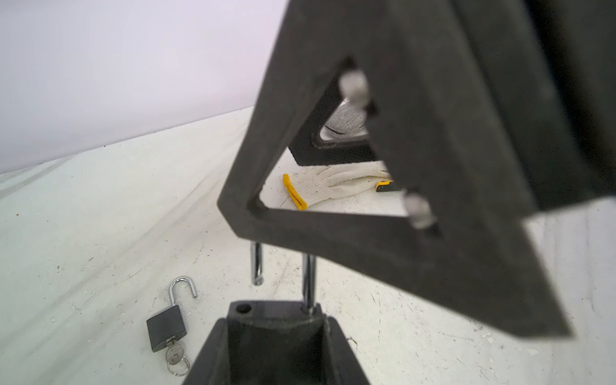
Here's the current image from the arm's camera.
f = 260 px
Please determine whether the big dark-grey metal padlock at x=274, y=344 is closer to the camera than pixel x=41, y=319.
Yes

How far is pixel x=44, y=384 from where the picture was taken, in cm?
Roughly 21.2 cm from the viewpoint.

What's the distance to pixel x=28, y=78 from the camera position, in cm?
That's 34.4 cm.

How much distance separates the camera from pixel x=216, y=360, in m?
0.071 m or so.

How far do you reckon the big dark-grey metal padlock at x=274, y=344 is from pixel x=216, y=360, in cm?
I'd say 2.0 cm.

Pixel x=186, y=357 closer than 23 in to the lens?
Yes

